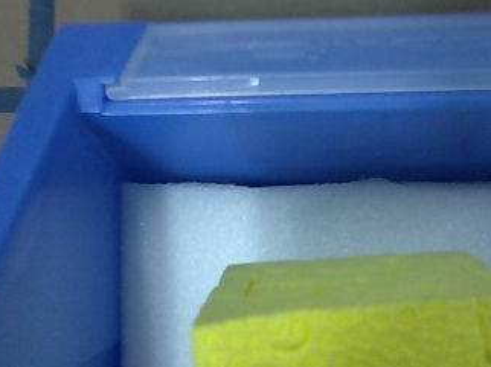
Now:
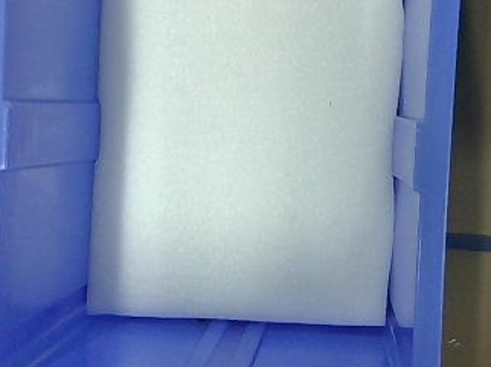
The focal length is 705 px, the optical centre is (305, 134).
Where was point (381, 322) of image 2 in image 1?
out of view
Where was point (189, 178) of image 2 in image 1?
out of view
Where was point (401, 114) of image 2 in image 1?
out of view
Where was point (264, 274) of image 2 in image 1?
out of view
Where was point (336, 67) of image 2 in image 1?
out of view
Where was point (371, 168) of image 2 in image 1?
out of view
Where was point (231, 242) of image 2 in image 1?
out of view
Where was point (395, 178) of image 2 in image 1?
out of view
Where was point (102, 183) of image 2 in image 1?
out of view
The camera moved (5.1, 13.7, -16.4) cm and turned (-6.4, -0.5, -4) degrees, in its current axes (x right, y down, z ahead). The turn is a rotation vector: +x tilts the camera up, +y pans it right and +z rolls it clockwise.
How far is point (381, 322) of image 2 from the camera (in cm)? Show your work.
Match in image 1: out of view, so can't triangulate
Depth ≈ 38.3 cm
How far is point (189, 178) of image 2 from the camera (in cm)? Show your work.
Match in image 1: out of view, so can't triangulate
Depth ≈ 39.0 cm
